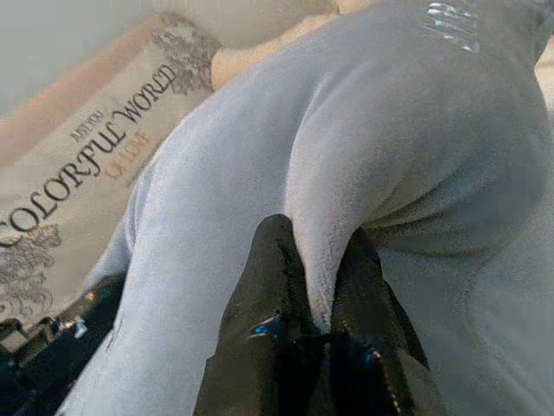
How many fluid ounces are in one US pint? 16 fluid ounces
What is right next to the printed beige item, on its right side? The bunched grey-blue fabric
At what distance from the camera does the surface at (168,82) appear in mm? It's 1004mm away.
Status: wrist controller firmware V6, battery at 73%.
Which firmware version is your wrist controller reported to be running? The wrist controller is running firmware V6.
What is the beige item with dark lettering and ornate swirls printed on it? It looks like a pillow
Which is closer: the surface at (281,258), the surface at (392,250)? That would be the surface at (281,258).
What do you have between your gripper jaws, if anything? A fold of soft, grey-blue fabric is between the jaws.
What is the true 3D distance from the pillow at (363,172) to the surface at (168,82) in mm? roughly 1043mm
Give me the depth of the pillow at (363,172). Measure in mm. That's 75mm.
